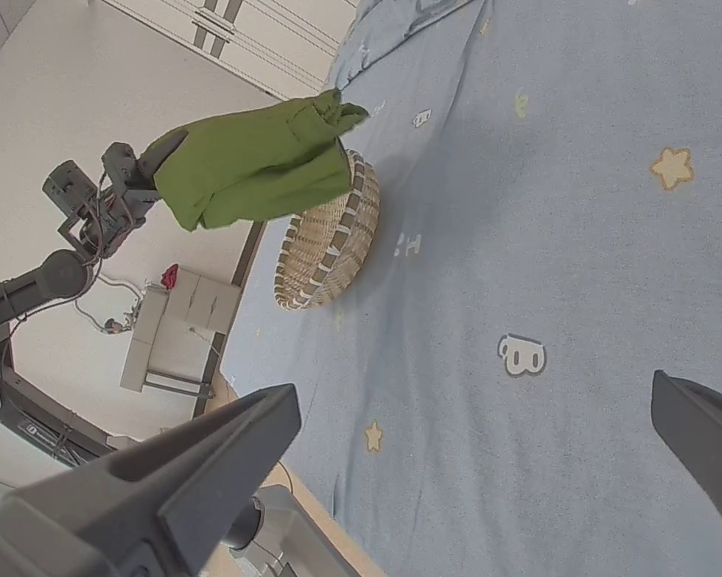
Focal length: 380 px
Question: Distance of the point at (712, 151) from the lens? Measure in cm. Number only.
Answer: 18.8

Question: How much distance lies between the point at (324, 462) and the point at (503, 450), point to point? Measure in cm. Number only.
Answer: 31.3

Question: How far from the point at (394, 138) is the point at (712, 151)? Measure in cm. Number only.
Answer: 53.8

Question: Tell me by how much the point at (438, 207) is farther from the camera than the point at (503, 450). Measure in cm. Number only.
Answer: 17.1

